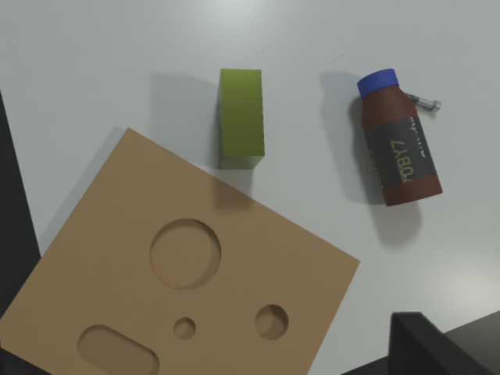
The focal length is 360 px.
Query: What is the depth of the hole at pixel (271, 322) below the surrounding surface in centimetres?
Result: 1.0 centimeters
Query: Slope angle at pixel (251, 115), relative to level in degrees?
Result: 0°
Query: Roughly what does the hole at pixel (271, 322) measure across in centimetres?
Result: 2.5 centimeters
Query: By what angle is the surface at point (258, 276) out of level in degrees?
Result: 0°
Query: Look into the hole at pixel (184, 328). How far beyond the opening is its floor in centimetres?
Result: 0.6 centimeters
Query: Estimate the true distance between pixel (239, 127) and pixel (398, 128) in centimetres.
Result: 12.0 centimeters
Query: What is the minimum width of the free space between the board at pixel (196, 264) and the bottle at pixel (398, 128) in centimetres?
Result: 4.8 centimeters
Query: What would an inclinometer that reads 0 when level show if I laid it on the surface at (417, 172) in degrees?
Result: 11°
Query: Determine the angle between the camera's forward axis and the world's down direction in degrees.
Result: 11°
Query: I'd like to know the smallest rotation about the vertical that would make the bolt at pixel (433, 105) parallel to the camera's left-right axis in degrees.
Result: 14°
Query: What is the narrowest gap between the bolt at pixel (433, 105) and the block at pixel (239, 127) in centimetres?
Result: 12.4 centimeters
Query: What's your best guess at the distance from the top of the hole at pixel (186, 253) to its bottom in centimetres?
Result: 0.7 centimeters
